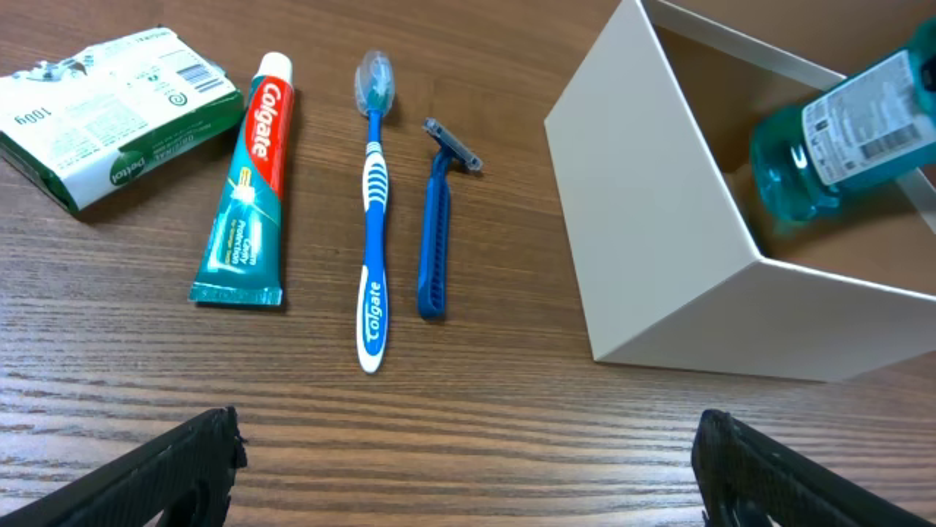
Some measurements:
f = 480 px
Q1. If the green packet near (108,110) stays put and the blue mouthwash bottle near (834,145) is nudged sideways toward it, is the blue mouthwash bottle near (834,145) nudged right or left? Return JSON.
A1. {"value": "left"}

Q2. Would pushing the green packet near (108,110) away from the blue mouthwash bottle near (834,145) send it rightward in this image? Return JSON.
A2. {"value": "no"}

